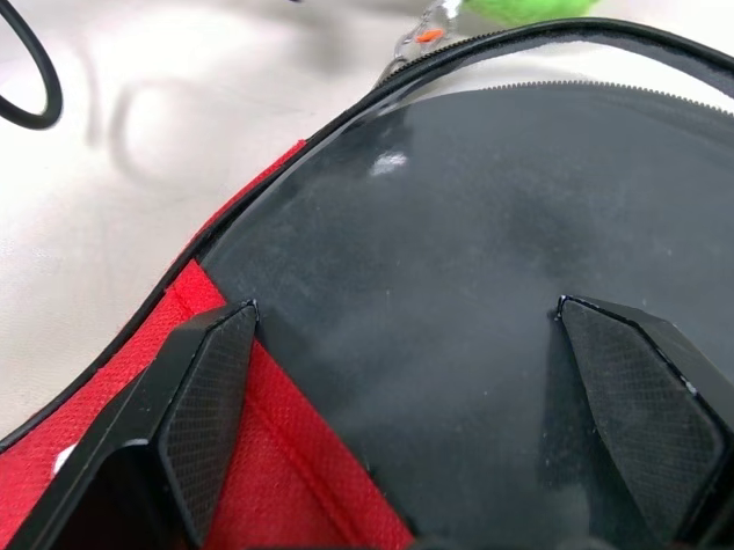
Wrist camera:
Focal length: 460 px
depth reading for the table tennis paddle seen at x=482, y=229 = 11.4 centimetres
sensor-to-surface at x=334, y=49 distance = 17.6 centimetres
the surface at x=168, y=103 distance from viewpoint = 16.6 centimetres
